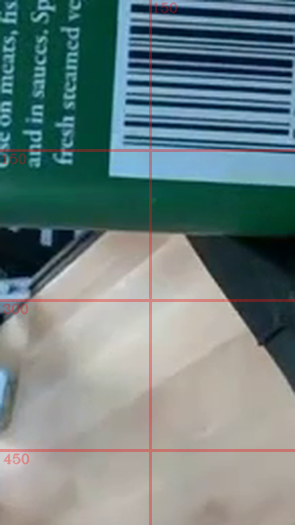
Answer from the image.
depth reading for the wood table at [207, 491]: 32.0 cm
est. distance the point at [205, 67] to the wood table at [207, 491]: 27.8 cm
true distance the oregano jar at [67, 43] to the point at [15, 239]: 65.3 cm
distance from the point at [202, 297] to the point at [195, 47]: 30.5 cm
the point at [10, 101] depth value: 7.0 cm
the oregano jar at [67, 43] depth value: 6.9 cm
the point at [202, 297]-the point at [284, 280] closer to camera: the point at [284, 280]
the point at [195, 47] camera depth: 7.0 cm
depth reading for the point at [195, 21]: 7.0 cm
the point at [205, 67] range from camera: 7.1 cm
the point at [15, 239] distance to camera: 70.9 cm
